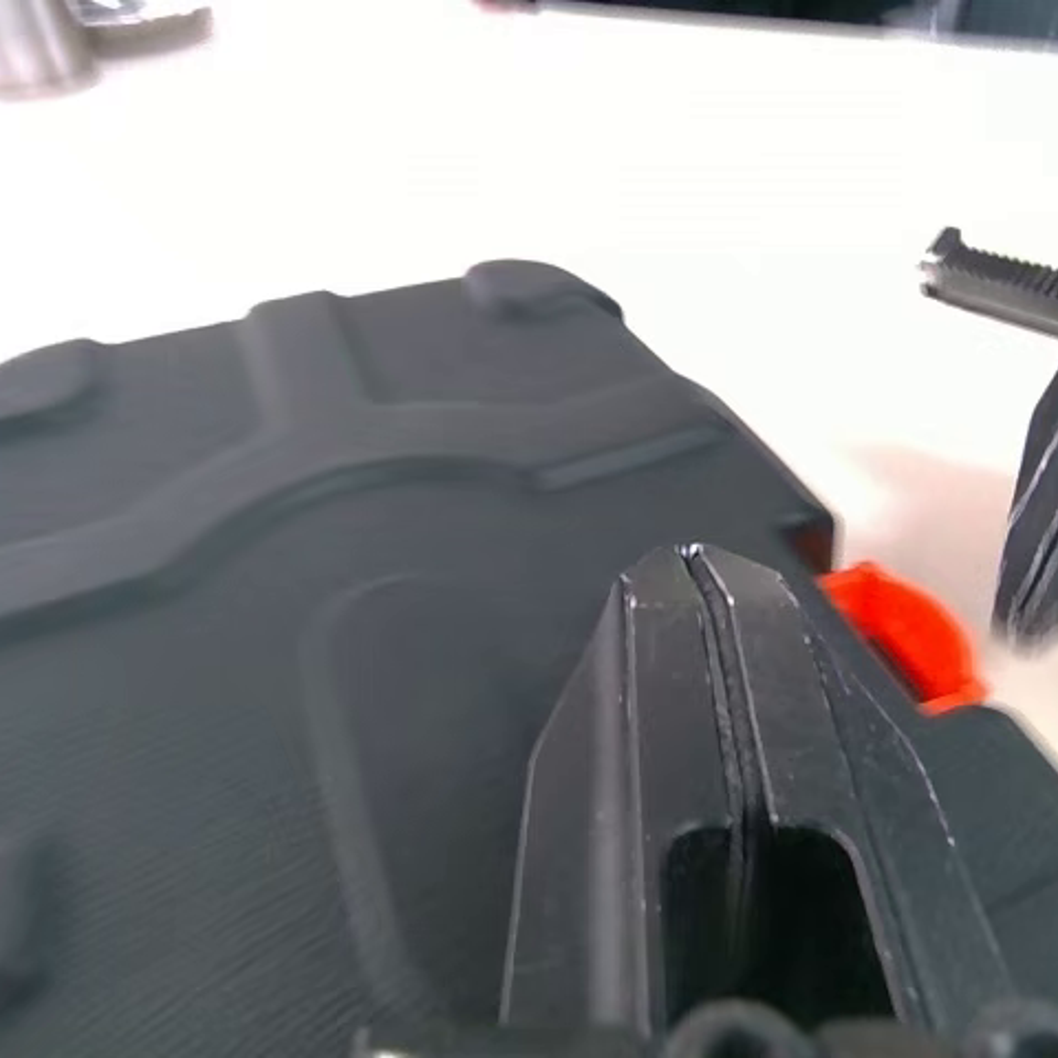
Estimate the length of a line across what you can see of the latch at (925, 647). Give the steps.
Physical size: about 2.6 cm
Edge pixels: (853, 564), (975, 703)
Apparent size = sqrt((975 - 853)^2 + (703 - 564)^2) = 185 px
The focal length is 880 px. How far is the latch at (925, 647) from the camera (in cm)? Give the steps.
Depth = focal length * physical size / apparent size = 880 * 2.6 / 185 = 12.4 cm
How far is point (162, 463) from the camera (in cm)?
15.2
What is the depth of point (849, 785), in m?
0.061
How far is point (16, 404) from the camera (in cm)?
16.2
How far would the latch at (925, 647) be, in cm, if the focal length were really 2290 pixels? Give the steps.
Depth = focal length * physical size / apparent size = 2290 * 2.6 / 185 = 32.2 cm
